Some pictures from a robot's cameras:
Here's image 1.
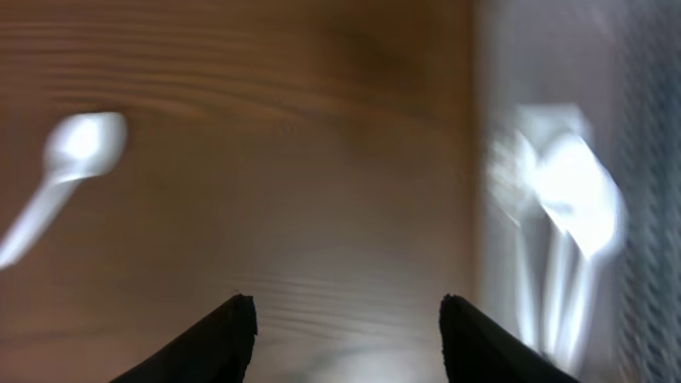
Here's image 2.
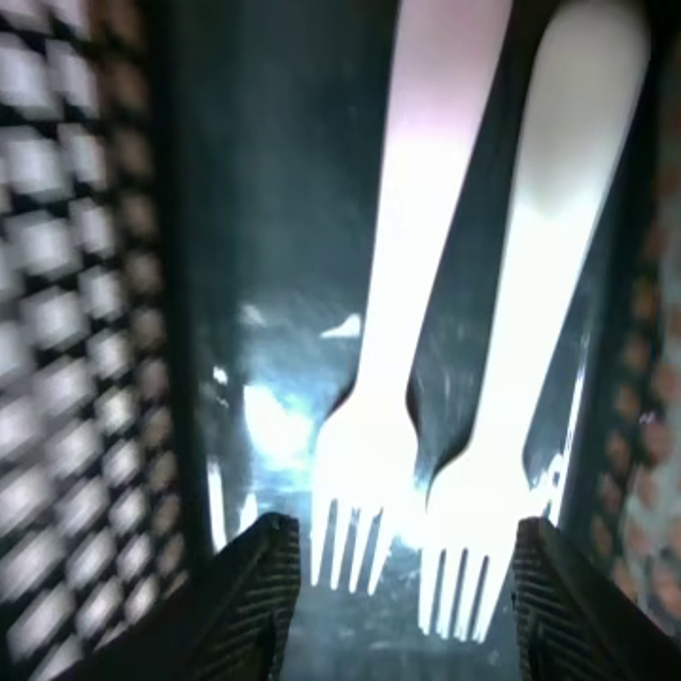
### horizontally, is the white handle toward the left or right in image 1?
Left.

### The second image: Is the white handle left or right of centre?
Right.

